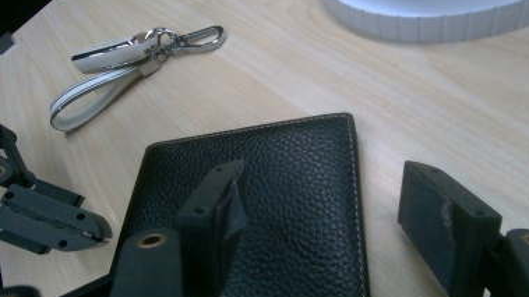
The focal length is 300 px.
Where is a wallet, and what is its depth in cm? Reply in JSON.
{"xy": [296, 287], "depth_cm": 10.6}
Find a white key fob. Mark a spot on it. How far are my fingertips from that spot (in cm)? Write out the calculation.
Where the fingertips would meet: at (319, 179), depth ~ 11.2 cm
White key fob: at (120, 53), depth ~ 21.4 cm
Ahead = object depth - fingertip depth = 21.4 - 11.2 = 10.2 cm
Right of the fingertips ~ -13.3 cm
Down from the fingertips ~ -8.3 cm
Straight-line distance = sqrt(ahead**2 + right**2 + down**2) = sqrt(10.2**2 + (-13.3)**2 + (-8.3)**2) = 18.7 cm
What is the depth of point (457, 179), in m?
0.119
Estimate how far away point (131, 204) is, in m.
0.149
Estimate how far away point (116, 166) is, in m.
0.192
